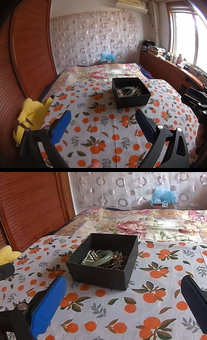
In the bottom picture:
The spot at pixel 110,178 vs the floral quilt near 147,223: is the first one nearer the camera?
No.
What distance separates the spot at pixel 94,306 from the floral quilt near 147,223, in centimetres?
It's about 105.8 cm.
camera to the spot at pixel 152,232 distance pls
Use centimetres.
It's roughly 99.9 cm from the lens.
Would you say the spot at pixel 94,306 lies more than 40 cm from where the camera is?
No.
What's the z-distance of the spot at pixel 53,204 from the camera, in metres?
1.227 m or so.
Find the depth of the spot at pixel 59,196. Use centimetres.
I'd say 128.1 cm.
